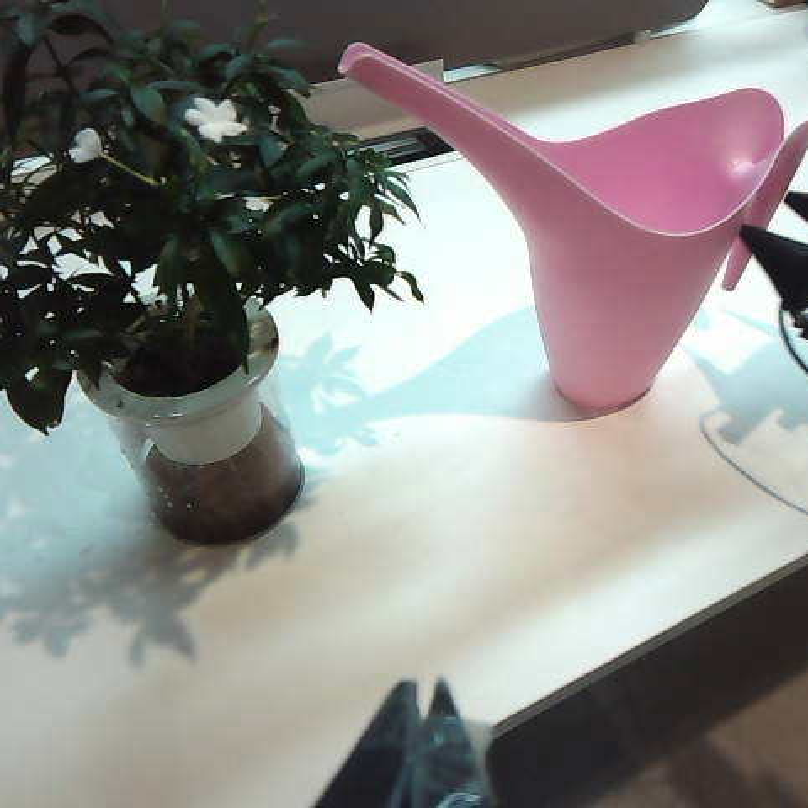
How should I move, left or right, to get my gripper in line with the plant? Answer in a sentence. To grasp the plant, the jaws have to slide left.
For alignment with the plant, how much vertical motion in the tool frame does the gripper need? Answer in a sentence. On the wrist cam picture, the plant is away from where the fingers aim, vertically, by 18 millimetres up.
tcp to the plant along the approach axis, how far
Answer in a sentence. The forward offset of the plant from the gripper's fingertips along the approach axis is 245 millimetres.
